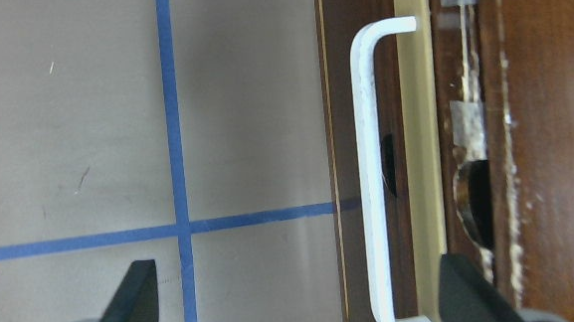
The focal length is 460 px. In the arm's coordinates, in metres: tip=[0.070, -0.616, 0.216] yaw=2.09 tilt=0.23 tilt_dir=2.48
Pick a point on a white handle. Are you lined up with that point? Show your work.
White handle: at (381, 273)
Going straight down, the gripper lands at: (219, 167)
Error right in the image ≈ 0.063 m
Error up in the image ≈ -0.033 m
Image right, in the arm's axes = (cos(yaw), sin(yaw)) = (cos(2.09), sin(2.09)) = (-0.496, 0.868)
Image up, in the arm's axes = (-sin(yaw), cos(yaw)) = (-0.868, -0.496)
Move = error right · image right + error up · image up = 0.063 · (-0.496, 0.868) + (-0.033) · (-0.868, -0.496) = (-0.003, 0.071) m
Target = tip + move = (0.070, -0.616) + (-0.003, 0.071) = (0.067, -0.545) m
Distance to move = √((-0.003)² + 0.071²) = 0.071 m
Lined up (within 0.02 m)? 0.071 ≥ 0.02, so no
